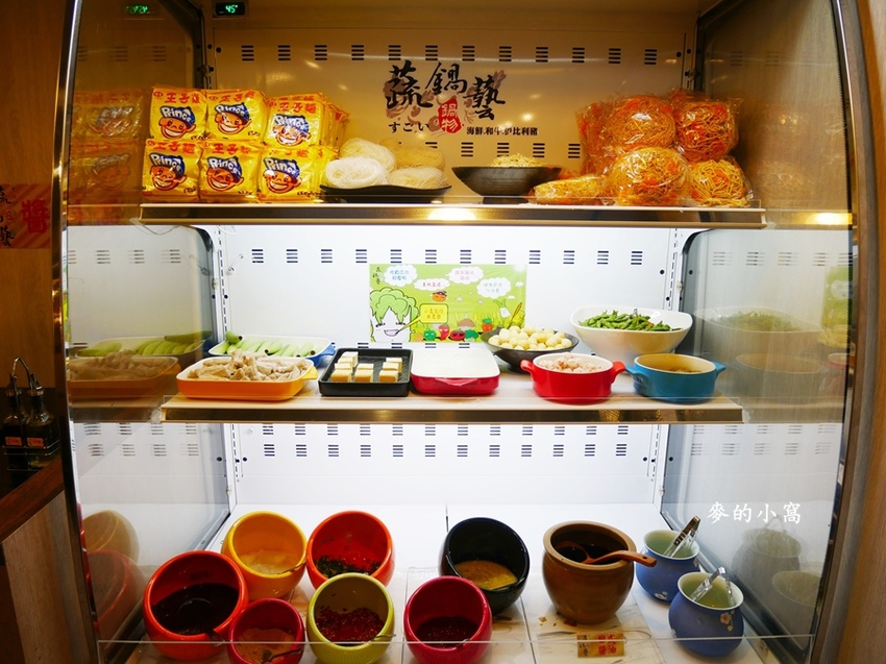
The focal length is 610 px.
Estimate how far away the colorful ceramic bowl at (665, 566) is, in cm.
130.1
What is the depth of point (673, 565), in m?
1.25
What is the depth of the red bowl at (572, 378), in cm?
135.6
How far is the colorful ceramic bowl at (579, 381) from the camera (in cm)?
135.6
